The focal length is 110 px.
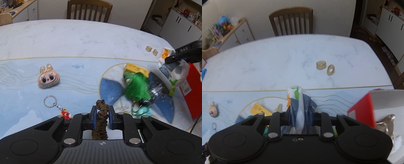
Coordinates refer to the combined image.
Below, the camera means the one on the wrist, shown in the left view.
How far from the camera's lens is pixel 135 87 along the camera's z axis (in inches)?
10.03

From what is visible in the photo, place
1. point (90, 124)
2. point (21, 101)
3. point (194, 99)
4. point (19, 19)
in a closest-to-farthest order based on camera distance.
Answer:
point (90, 124)
point (21, 101)
point (194, 99)
point (19, 19)

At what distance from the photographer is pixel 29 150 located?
1.70 inches

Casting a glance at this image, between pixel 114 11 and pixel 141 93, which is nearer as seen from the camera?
pixel 141 93

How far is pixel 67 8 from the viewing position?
858 millimetres

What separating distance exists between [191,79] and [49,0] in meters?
1.28

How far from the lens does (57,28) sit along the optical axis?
1.379 ft

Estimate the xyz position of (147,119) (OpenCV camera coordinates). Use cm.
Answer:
(4.1, 3.3, 8.8)

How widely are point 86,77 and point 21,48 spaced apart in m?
0.27

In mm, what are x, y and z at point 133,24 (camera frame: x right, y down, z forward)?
(423, -749, 1259)

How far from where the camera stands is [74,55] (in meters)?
0.34

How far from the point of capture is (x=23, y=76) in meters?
0.25

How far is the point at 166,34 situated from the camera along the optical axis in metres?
2.11

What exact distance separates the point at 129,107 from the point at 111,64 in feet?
0.48

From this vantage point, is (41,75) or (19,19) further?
(19,19)

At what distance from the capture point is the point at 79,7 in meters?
0.93

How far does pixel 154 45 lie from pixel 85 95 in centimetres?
47.6
